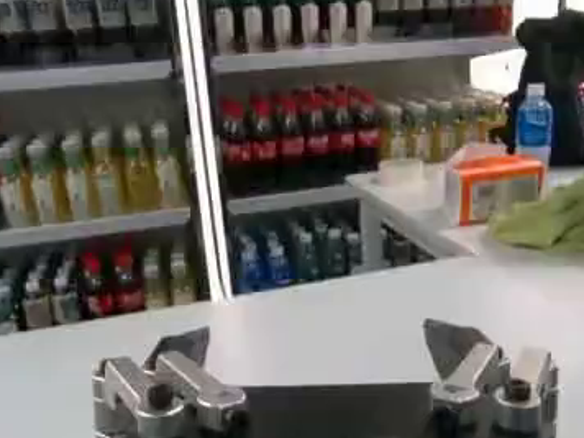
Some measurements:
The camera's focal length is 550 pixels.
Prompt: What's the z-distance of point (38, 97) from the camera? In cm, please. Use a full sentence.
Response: The distance between the lens and point (38, 97) is 158.2 cm.

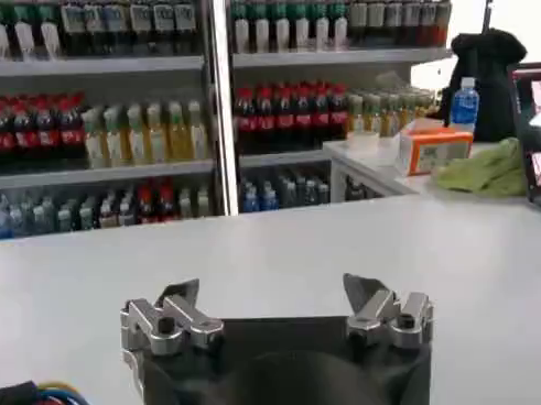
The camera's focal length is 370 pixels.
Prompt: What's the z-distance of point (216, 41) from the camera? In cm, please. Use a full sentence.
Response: The distance between the lens and point (216, 41) is 110.0 cm.

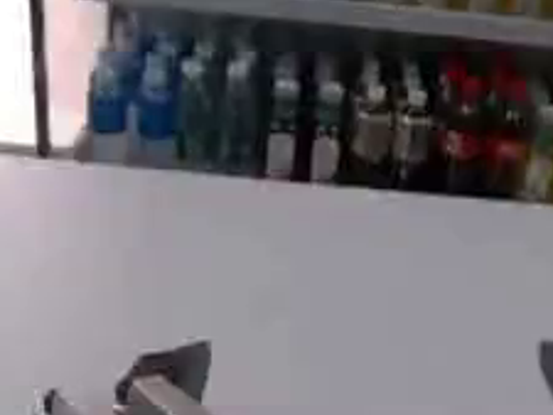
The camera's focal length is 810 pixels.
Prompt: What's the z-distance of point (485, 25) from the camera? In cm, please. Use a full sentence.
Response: The distance between the lens and point (485, 25) is 121.7 cm.

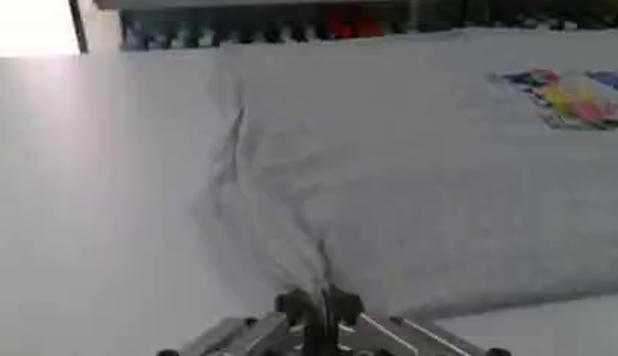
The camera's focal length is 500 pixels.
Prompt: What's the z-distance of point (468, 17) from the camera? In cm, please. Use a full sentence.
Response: The distance between the lens and point (468, 17) is 127.9 cm.

